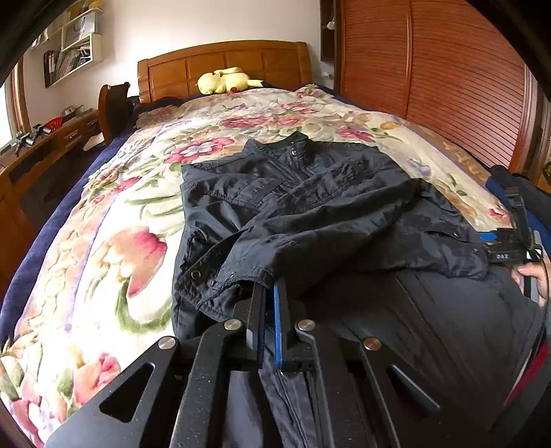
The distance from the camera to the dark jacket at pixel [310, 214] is 26.8cm.
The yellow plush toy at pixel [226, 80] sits 120.5cm from the camera.
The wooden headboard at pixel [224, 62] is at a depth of 123.5cm.
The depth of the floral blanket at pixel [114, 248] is 28.3cm.
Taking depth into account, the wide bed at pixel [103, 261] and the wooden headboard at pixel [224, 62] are 169.0cm apart.
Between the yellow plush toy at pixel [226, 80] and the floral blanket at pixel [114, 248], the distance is 144.1cm.
